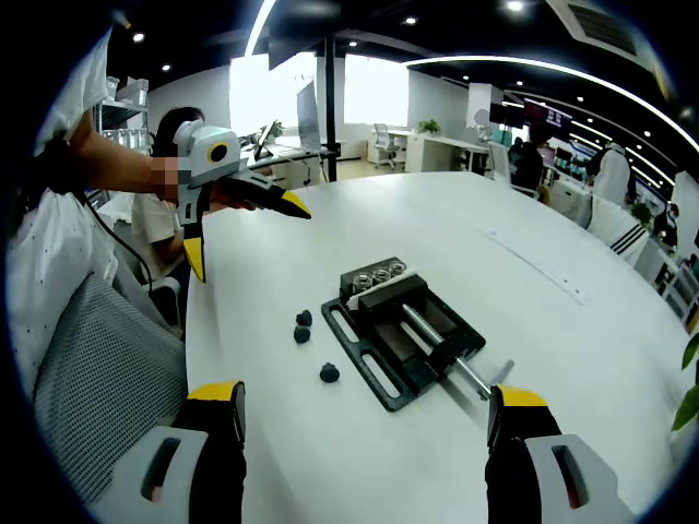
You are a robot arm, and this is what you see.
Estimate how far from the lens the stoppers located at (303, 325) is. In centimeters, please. 26 centimeters
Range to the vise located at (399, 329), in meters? 0.23 meters
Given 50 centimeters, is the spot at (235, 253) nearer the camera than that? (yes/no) yes
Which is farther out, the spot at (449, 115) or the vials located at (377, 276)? the spot at (449, 115)
